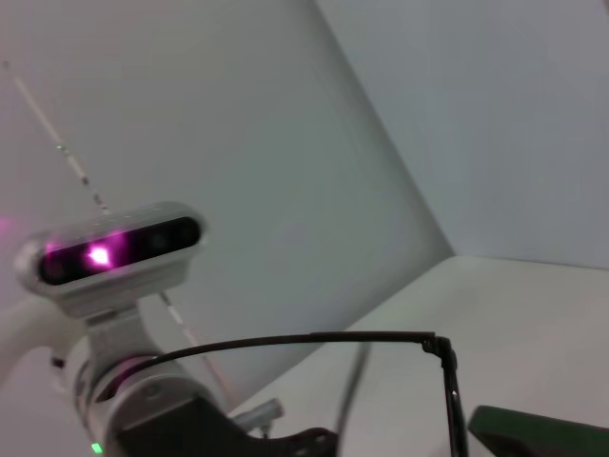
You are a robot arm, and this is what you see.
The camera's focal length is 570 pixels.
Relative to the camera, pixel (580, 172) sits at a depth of 55.9 centimeters.
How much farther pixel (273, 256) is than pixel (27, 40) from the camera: 10.5 centimeters.
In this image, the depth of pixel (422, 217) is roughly 83.7 centimeters.
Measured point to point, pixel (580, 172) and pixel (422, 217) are 29.7 centimeters apart.
